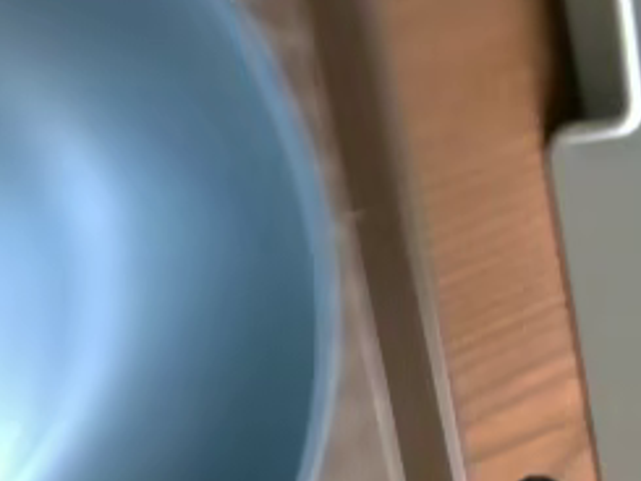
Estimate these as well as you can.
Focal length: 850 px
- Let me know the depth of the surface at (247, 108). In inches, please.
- 7.3 inches.
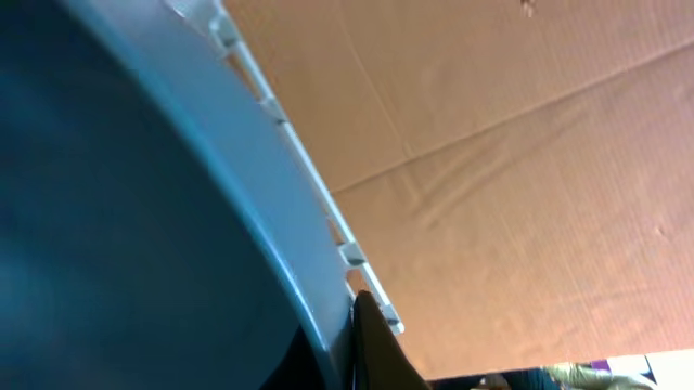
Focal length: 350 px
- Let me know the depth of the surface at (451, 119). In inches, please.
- 17.9 inches.
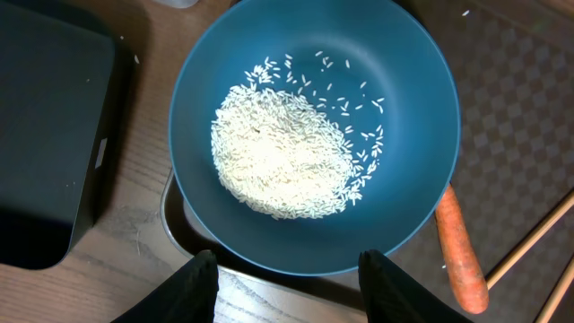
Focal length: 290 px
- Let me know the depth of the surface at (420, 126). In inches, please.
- 8.9 inches.
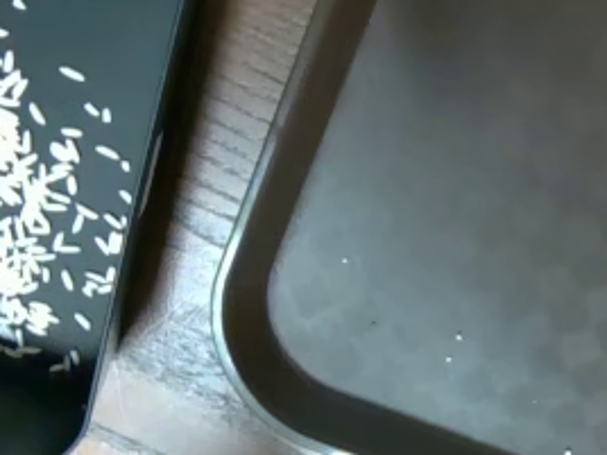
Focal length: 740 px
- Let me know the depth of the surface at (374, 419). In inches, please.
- 9.8 inches.
